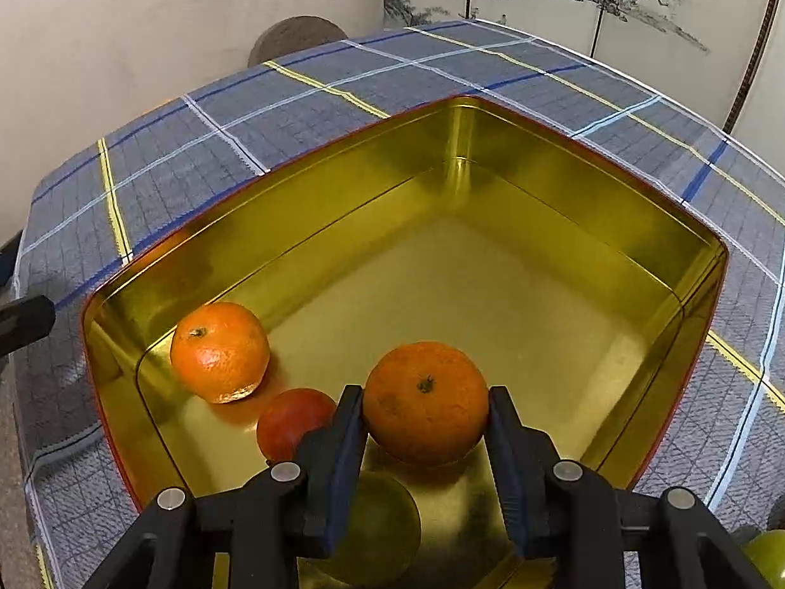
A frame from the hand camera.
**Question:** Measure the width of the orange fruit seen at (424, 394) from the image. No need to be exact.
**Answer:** 3cm

